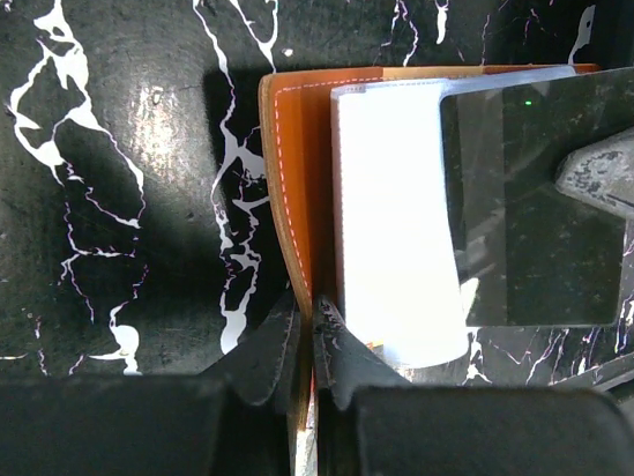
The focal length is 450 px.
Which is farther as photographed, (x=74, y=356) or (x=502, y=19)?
(x=502, y=19)

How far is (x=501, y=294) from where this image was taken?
6.08 inches

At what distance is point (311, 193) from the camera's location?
12.2 centimetres

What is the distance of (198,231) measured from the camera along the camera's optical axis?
5.11 inches

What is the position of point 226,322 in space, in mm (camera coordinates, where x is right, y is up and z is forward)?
(-29, -27, 144)

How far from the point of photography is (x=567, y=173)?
133 mm

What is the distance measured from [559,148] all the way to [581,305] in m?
0.054

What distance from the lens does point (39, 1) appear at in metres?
0.096

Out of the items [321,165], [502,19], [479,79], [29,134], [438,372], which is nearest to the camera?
[29,134]

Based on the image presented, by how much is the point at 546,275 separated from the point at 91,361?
0.471 feet

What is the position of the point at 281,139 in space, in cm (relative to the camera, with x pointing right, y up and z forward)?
(-0.8, 2.3, 10.6)

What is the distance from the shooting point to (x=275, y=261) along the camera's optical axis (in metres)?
0.147

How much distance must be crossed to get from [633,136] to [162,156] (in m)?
0.129

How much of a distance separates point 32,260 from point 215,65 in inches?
2.67

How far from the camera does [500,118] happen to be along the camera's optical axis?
0.443 ft

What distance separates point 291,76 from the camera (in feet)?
0.358

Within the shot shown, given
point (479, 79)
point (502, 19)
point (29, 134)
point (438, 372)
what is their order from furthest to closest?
point (438, 372) → point (502, 19) → point (479, 79) → point (29, 134)

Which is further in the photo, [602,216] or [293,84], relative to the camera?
[602,216]

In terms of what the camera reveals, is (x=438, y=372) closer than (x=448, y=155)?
No

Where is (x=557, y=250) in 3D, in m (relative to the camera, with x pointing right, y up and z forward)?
(0.078, -0.004, 0.146)

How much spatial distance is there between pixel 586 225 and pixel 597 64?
85 millimetres

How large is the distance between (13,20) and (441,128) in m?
0.112

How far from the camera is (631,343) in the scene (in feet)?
1.059
